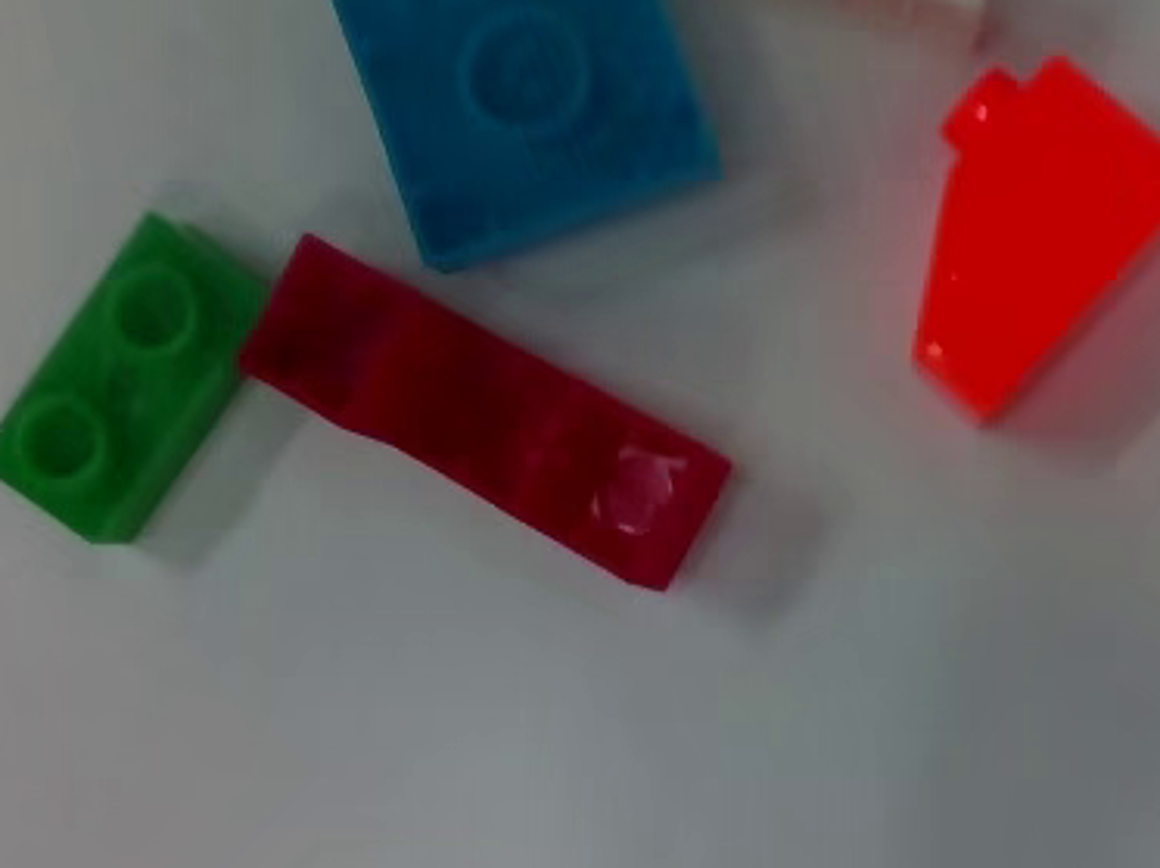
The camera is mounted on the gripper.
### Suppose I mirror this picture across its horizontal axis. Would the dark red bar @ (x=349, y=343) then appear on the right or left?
left

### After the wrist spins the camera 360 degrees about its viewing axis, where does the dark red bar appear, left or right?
left

